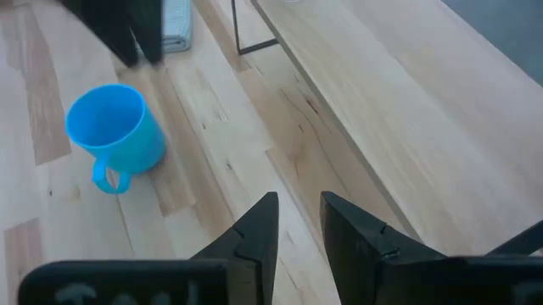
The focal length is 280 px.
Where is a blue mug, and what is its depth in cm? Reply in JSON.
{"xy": [112, 126], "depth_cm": 36.1}
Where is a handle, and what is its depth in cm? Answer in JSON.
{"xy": [100, 164], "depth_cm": 29.0}
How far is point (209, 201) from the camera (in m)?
0.355
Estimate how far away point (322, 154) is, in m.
0.388
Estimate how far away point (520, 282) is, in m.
0.036
